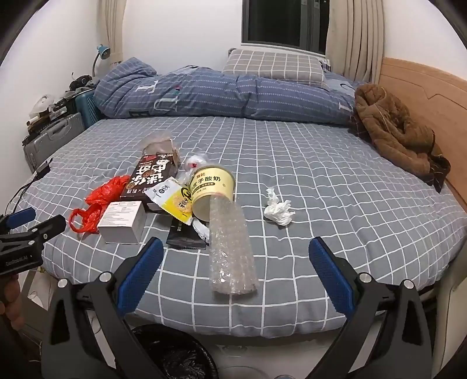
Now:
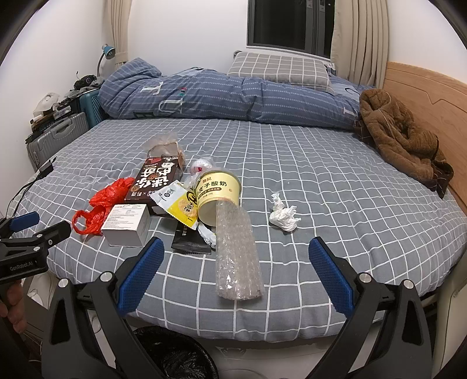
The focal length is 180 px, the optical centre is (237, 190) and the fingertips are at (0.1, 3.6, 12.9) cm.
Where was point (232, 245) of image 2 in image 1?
[225, 239]
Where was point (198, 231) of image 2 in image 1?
[193, 227]
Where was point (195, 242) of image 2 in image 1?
[190, 237]
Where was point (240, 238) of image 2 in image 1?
[234, 232]
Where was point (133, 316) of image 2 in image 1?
[131, 315]
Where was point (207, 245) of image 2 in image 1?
[202, 240]
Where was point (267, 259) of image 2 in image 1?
[261, 254]
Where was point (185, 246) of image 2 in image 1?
[180, 242]
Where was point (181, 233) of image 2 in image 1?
[175, 229]
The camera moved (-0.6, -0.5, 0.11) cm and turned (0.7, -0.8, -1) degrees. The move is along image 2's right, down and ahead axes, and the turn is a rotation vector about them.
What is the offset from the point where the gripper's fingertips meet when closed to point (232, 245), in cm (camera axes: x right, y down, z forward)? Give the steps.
Same point in image 1: (225, 239)
Lens distortion: small
With the camera's turn undone = (225, 239) rotated by (-0.7, 0.8, 1) degrees = (227, 241)
Disparity in x = 227 - 232 = -5 px, too small to triangulate
Estimated depth ~ 22.3 cm
Right of the camera ~ -0.7 cm
Down from the camera ~ 7.1 cm
From the fingertips = (right, down, depth) - fingertips = (-0.7, 7.1, 22.3) - (0.1, 3.6, 12.9) = (-0.8, 3.5, 9.4) cm
Between the fingers? no
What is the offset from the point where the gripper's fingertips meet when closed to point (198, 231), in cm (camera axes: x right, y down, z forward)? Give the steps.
Same point in image 1: (193, 227)
Lens distortion: small
With the camera's turn undone = (193, 227) rotated by (-0.7, 0.8, 1) degrees = (195, 228)
Disparity in x = 195 - 198 = -3 px, too small to triangulate
Estimated depth ~ 27.8 cm
Right of the camera ~ -6.2 cm
Down from the camera ~ 6.7 cm
From the fingertips = (right, down, depth) - fingertips = (-6.2, 6.7, 27.8) - (0.1, 3.6, 12.9) = (-6.3, 3.1, 14.9) cm
Between the fingers? no
